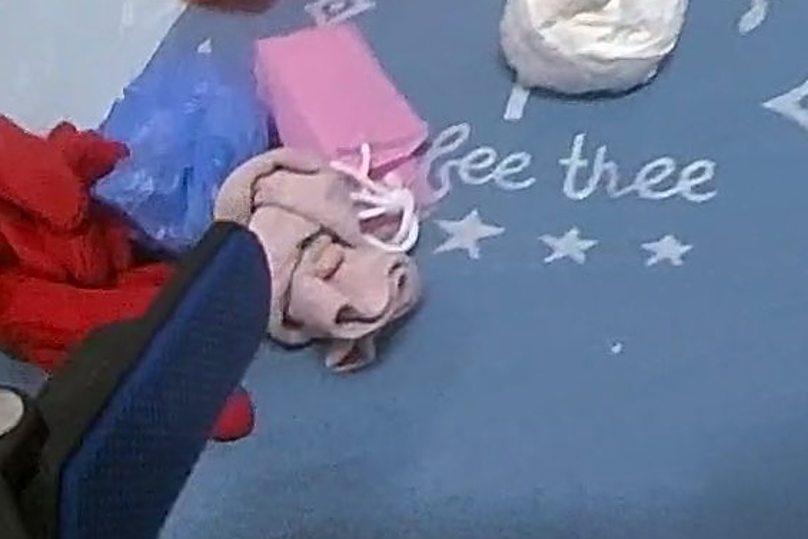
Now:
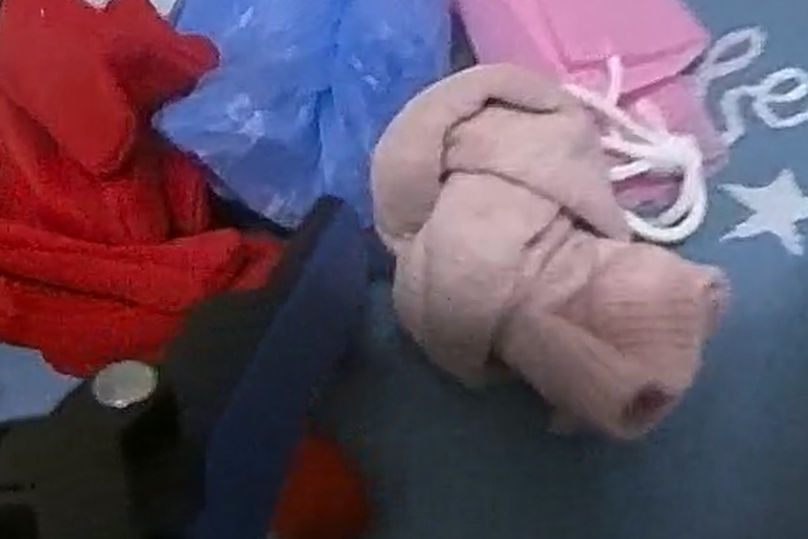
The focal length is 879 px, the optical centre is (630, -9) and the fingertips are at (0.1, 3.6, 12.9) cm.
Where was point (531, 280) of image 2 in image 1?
[302, 268]
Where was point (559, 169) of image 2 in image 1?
[319, 204]
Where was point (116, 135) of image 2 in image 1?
[75, 203]
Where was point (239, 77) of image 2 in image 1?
[140, 162]
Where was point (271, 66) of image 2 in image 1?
[158, 155]
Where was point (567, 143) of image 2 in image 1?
[323, 190]
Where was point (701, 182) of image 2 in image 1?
[415, 216]
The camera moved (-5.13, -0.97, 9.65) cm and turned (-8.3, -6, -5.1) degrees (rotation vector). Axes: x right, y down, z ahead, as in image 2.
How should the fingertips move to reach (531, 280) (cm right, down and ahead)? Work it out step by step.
In image 1: (302, 268)
Lens distortion: too large to triangulate
Estimated depth ≈ 11.7 cm
Right of the camera ≈ -1.4 cm
Down from the camera ≈ 4.0 cm
Offset = (right, down, depth) - fingertips = (-1.4, 4.0, 11.7) - (0.1, 3.6, 12.9) = (-1.5, 0.4, -1.2) cm
If I closed now, would that point be between the fingertips? yes
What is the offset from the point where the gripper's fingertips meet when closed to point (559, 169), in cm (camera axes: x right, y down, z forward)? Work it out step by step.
In image 1: (319, 204)
Lens distortion: too large to triangulate
Estimated depth ≈ 12.5 cm
Right of the camera = (x - centre x) * depth / focal length = (559 - 630) * 12.5 / 879 = -1.0 cm
Down from the camera = (y - centre y) * depth / focal length = (169 - (-9)) * 12.5 / 879 = 2.5 cm
Offset = (right, down, depth) - fingertips = (-1.0, 2.5, 12.5) - (0.1, 3.6, 12.9) = (-1.1, -1.1, -0.4) cm
If I closed now, would that point be between the fingertips? maybe
